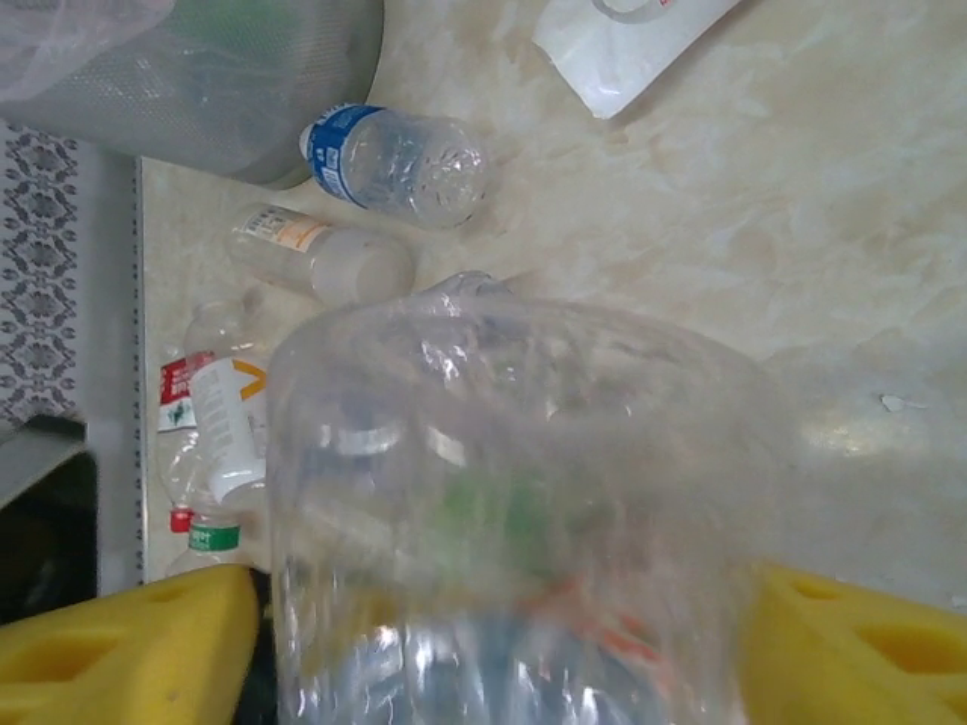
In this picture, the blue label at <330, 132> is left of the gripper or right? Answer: left
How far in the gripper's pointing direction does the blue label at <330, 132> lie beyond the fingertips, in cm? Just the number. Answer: 33.1
